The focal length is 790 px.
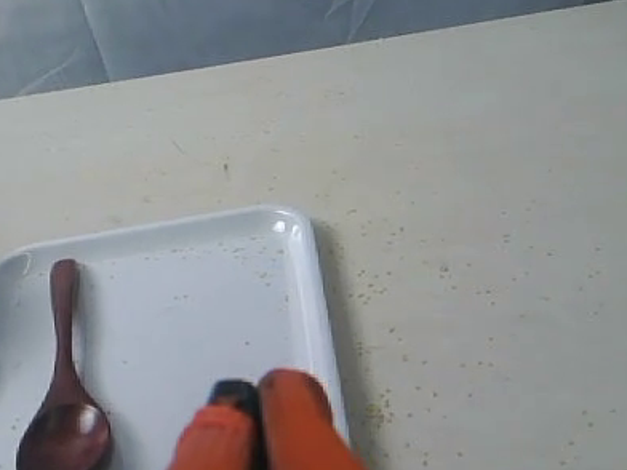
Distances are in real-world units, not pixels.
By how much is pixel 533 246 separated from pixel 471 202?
0.05m

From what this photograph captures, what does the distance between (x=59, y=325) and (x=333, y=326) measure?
142 mm

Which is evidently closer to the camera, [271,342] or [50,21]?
[271,342]

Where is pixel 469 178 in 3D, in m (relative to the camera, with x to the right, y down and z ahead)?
(0.093, -0.034, 0.481)

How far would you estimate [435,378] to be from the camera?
1.172 ft

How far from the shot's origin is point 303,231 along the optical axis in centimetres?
44.4

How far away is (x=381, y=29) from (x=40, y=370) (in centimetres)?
50.1

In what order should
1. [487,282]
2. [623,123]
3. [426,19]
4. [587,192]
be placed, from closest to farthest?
[487,282] → [587,192] → [623,123] → [426,19]

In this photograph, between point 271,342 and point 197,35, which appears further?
point 197,35

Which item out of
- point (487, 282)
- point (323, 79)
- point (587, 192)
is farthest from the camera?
point (323, 79)

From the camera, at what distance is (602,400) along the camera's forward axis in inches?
13.27

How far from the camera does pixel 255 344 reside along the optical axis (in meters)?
0.39

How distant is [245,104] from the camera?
1.994 feet

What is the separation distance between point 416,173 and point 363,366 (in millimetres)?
166

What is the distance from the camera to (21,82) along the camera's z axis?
0.81m

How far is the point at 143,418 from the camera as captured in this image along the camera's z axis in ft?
1.17

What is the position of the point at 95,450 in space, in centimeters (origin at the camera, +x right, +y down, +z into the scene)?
(-9.3, 9.1, 33.0)

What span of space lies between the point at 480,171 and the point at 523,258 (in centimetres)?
8.7

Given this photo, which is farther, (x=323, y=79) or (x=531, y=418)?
(x=323, y=79)

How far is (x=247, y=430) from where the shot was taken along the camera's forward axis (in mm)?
98

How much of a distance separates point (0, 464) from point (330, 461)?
0.987 ft

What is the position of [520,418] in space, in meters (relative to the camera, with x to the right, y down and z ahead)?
(0.085, 0.075, 0.335)

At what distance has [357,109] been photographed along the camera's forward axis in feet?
1.88
